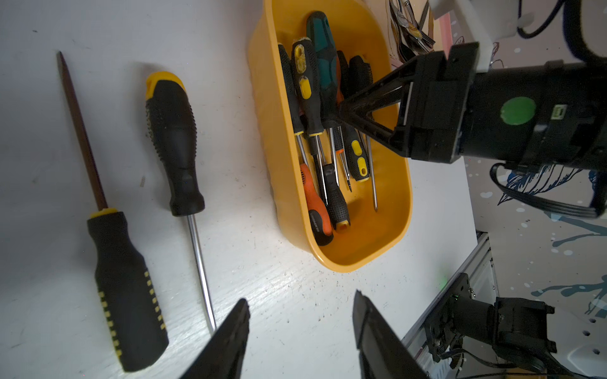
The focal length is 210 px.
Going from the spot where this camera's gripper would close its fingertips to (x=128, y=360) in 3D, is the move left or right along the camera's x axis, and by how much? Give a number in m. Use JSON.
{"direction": "left", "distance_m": 0.100}

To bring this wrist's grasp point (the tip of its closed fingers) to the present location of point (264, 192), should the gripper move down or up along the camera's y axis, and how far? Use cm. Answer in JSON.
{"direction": "up", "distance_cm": 4.4}

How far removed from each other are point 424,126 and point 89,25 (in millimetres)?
231

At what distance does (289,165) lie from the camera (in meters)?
0.161

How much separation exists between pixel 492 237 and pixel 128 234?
2.688ft

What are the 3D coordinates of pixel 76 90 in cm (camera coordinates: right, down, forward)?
(-14.6, -5.8, 13.7)

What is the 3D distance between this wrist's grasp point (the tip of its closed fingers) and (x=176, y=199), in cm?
11.2

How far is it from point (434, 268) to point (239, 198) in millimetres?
403

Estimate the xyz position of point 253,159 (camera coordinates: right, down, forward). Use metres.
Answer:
(-0.047, -0.024, 0.206)

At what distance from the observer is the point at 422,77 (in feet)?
0.454

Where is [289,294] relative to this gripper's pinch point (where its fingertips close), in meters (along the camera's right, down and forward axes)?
(-0.013, 0.053, 0.122)

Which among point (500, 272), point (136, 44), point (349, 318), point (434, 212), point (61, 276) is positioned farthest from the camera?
point (500, 272)

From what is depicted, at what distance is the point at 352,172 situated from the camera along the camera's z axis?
268mm

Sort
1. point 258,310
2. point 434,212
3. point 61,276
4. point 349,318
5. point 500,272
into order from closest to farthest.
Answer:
point 61,276 < point 258,310 < point 349,318 < point 434,212 < point 500,272

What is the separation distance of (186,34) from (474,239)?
70.7 centimetres

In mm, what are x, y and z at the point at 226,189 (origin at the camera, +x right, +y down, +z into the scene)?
(-67, 3, 189)

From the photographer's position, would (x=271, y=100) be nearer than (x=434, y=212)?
Yes

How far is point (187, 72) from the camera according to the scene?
17.7 cm

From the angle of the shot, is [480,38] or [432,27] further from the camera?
[432,27]

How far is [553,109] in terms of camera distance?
4.39 inches

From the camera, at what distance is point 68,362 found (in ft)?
0.412

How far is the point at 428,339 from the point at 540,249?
0.436 meters

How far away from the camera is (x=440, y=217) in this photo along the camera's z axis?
44.1 cm

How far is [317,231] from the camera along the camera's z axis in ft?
0.698

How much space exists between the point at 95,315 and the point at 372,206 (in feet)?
0.865

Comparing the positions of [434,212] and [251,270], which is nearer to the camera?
[251,270]

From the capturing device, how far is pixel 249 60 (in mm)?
204
